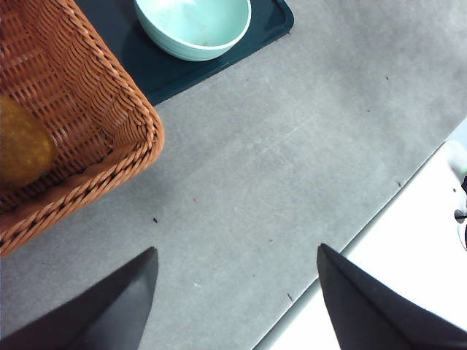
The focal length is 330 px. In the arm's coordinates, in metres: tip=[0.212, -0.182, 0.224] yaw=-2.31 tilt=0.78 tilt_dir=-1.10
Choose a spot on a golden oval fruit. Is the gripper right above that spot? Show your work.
Golden oval fruit: at (21, 146)
Spot straight below the gripper: (169, 282)
Error right in the image ≈ -0.119 m
Error up in the image ≈ 0.089 m
Image right, in the arm's axes = (cos(yaw), sin(yaw)) = (cos(-2.31), sin(-2.31)) = (-0.674, -0.739)
Image up, in the arm's axes = (-sin(yaw), cos(yaw)) = (0.739, -0.674)
Move = error right * image right + error up * image up = -0.119 * (-0.674, -0.739) + 0.089 * (0.739, -0.674) = (0.146, 0.028) m
Target = tip + move = (0.212, -0.182) + (0.146, 0.028) = (0.358, -0.154) m
Length of the move = sqrt(0.146^2 + 0.028^2) = 0.149 m
Lined up (within 0.02 m)? 0.149 >= 0.02, so no
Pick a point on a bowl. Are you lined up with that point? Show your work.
Bowl: at (194, 26)
Spot straight below the gripper: (169, 282)
Error right in the image ≈ 0.007 m
Error up in the image ≈ 0.281 m
Image right, in the arm's axes = (cos(yaw), sin(yaw)) = (cos(-2.31), sin(-2.31)) = (-0.674, -0.739)
Image up, in the arm's axes = (-sin(yaw), cos(yaw)) = (0.739, -0.674)
Move = error right * image right + error up * image up = 0.007 * (-0.674, -0.739) + 0.281 * (0.739, -0.674) = (0.203, -0.195) m
Target = tip + move = (0.212, -0.182) + (0.203, -0.195) = (0.415, -0.377) m
Length of the move = sqrt(0.203^2 + (-0.195)^2) = 0.281 m
Lined up (within 0.02 m)? 0.281 >= 0.02, so no
